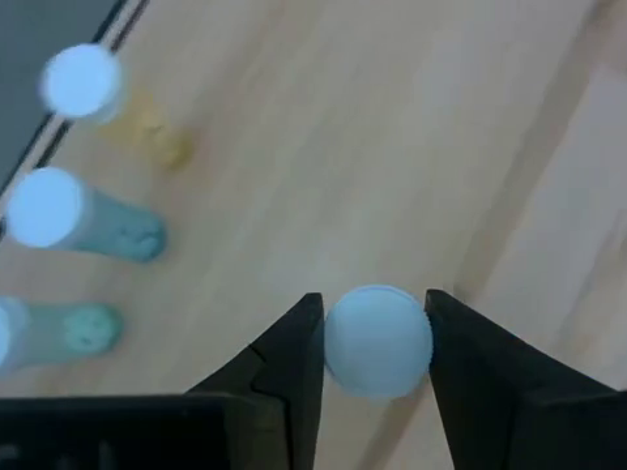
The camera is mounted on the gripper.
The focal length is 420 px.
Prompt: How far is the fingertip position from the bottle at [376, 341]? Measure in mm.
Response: 16 mm.

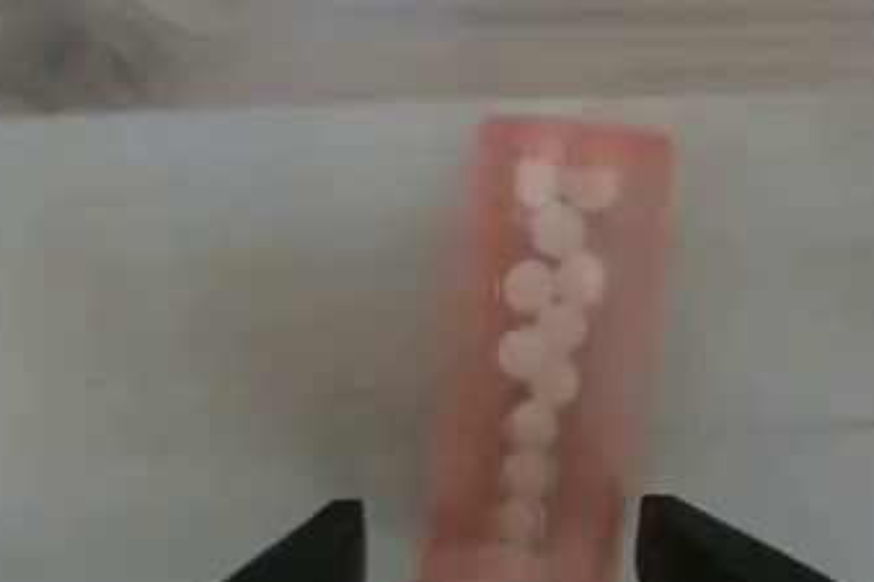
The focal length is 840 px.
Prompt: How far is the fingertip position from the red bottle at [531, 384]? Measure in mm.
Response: 20 mm.

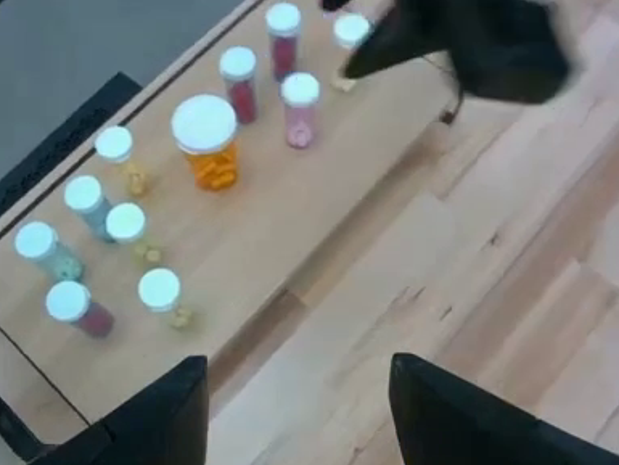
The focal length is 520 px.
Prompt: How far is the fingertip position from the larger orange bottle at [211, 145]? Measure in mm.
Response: 275 mm.

